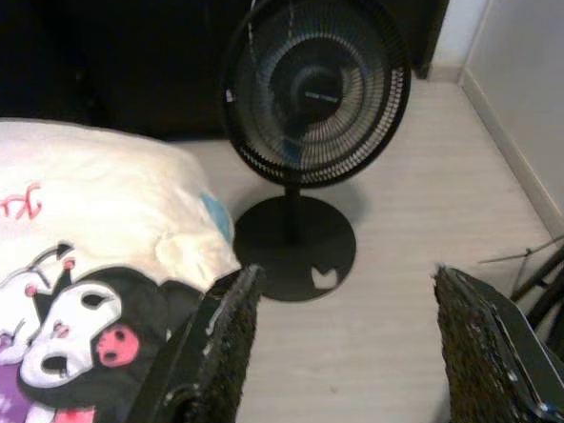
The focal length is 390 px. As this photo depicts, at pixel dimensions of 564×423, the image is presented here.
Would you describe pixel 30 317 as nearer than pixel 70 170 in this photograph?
Yes

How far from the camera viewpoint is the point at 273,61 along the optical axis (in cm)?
62.0

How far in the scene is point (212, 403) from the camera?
72 millimetres

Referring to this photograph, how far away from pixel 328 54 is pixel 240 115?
6.92 inches

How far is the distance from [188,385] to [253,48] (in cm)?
59.6

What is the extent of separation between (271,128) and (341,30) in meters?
0.19

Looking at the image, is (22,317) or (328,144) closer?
(22,317)

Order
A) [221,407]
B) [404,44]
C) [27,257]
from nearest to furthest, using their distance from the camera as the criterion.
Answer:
[221,407] → [27,257] → [404,44]

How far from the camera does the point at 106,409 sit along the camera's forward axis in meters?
0.33

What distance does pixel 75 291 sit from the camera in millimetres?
403

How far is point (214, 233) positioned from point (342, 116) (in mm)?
350

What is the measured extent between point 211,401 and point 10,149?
64.0cm

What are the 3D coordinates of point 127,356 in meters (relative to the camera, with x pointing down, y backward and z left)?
(0.133, -0.356, 0.141)

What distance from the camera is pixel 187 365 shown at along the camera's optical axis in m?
0.07

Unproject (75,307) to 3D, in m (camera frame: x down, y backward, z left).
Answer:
(0.096, -0.391, 0.206)

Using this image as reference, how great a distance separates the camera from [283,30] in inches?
23.45

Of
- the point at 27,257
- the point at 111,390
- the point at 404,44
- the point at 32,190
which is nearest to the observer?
the point at 111,390

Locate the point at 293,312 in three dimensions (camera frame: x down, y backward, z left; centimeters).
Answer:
(23.1, -88.1, -2.9)

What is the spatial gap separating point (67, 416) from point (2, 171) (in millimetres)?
373

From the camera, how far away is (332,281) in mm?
921

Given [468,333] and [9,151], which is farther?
[9,151]

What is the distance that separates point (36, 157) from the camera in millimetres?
559

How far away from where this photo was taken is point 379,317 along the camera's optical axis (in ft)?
2.86
